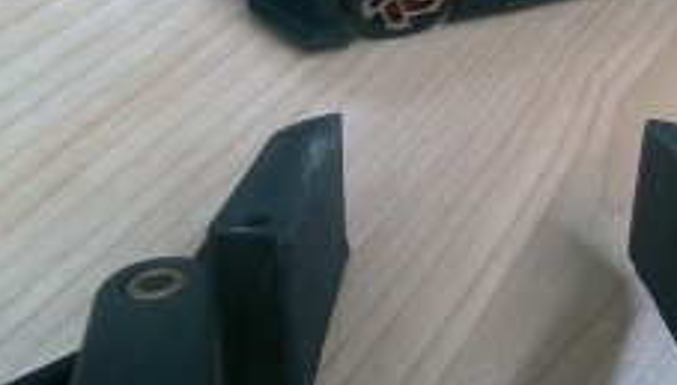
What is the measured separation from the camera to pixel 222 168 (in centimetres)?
11.8

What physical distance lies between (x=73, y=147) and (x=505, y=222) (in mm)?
77

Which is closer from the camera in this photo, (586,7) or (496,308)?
(496,308)

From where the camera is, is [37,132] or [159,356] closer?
[159,356]

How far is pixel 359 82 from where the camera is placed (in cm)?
12.5

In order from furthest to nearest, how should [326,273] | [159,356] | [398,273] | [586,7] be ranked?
[586,7] → [398,273] → [326,273] → [159,356]

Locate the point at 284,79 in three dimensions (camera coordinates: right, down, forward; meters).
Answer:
(-0.010, -0.022, 0.126)

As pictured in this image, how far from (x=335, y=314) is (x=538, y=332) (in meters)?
0.033

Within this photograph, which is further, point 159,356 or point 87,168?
point 87,168

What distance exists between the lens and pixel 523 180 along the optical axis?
0.115 metres

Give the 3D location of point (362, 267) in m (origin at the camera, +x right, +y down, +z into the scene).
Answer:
(0.004, 0.012, 0.109)

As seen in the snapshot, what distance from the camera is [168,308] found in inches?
2.59

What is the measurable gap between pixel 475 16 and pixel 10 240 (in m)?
0.094

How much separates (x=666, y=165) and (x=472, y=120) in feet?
0.149

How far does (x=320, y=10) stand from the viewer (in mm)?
123

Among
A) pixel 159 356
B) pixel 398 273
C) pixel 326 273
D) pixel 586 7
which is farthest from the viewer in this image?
pixel 586 7

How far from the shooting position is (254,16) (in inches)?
5.23

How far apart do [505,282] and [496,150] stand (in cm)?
2.5

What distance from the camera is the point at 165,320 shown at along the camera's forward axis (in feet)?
0.211

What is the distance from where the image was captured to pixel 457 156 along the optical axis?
0.118m

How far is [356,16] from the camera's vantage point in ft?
0.406

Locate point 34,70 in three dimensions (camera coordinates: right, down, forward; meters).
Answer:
(-0.056, -0.023, 0.128)
